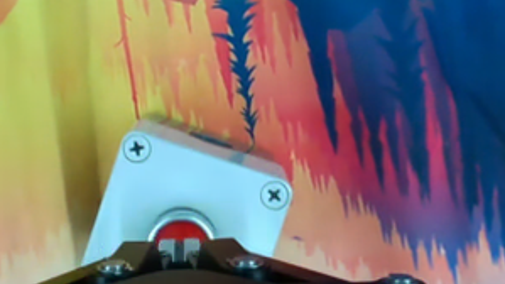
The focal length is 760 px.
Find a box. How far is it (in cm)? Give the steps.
Location: (183, 198)
Endpoints: (106, 186), (276, 241)
Span in the image = sqrt((276 - 106)**2 + (241 - 186)**2) = 179 px
Physical span ~ 7.3 cm
Depth = focal length * physical span / span in the image = 760 * 7.3 / 179 = 31.0 cm
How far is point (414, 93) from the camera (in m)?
0.387
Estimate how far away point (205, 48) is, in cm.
39.3
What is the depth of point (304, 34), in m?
0.389
